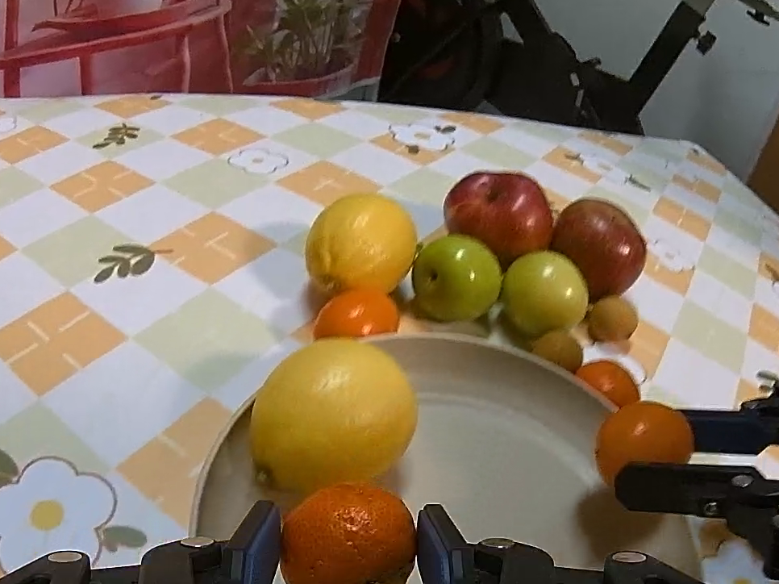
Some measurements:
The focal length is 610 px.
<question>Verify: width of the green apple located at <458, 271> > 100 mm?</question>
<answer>No</answer>
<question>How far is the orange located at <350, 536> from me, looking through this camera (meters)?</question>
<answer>0.144 m</answer>
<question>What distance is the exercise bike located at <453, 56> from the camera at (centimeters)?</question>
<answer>130.8 cm</answer>
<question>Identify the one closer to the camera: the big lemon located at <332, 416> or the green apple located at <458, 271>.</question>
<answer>The big lemon</answer>
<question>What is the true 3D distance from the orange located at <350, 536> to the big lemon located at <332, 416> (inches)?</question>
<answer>2.5 in</answer>
